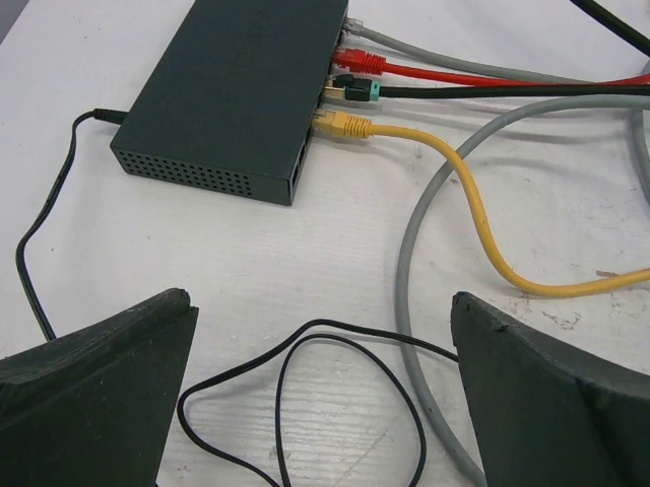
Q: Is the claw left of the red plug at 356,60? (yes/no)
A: yes
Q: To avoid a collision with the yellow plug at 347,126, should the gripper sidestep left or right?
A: left
